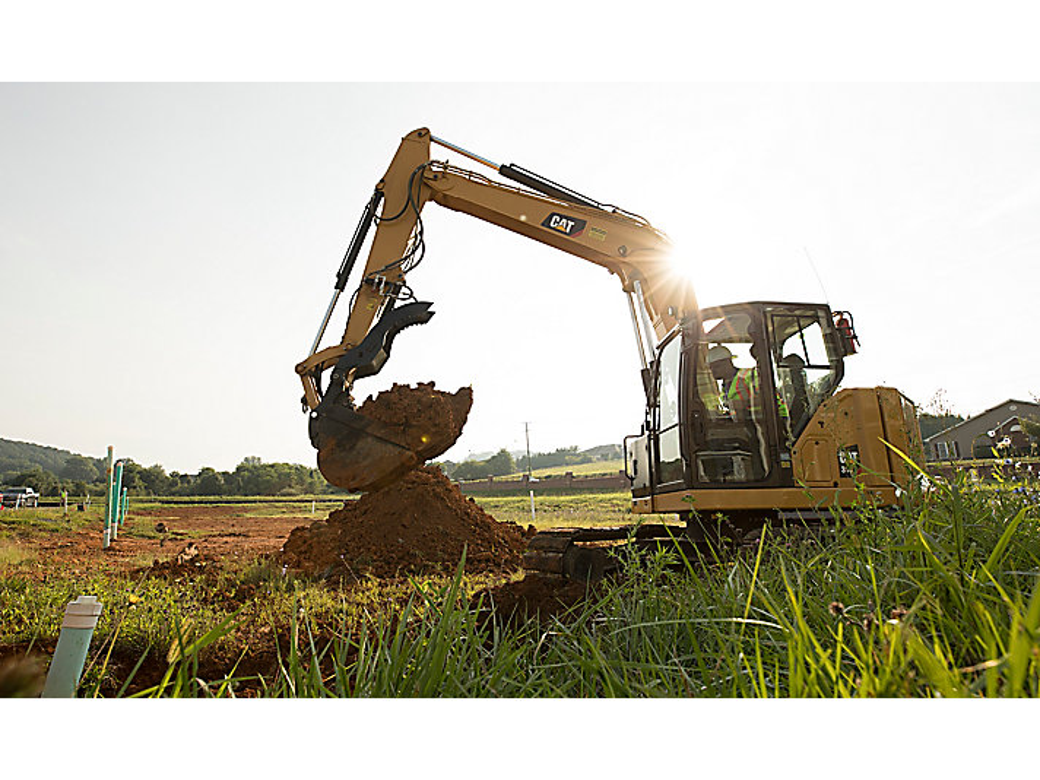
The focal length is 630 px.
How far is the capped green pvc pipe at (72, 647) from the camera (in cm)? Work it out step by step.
Edge pixels: (88, 595), (56, 698)
Actual span ~ 25.0 cm
Span in pixels = sqrt((88 - 56)**2 + (698 - 595)**2) = 108 px
Depth = focal length * actual span / span in pixels = 630 * 25.0 / 108 = 145.8 cm
